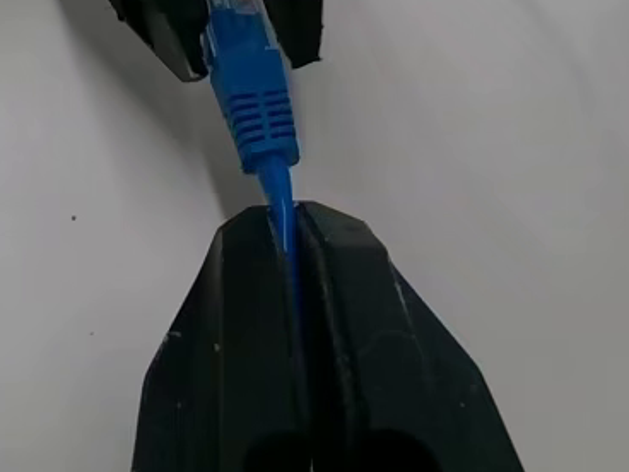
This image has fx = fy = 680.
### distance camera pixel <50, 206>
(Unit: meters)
0.130 meters

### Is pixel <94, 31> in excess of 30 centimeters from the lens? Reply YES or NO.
NO

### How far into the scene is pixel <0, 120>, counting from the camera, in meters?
0.133 meters

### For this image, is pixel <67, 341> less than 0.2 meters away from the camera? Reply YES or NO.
YES

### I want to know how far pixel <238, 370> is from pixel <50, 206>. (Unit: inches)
3.2 inches

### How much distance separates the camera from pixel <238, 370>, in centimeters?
6.5 centimeters

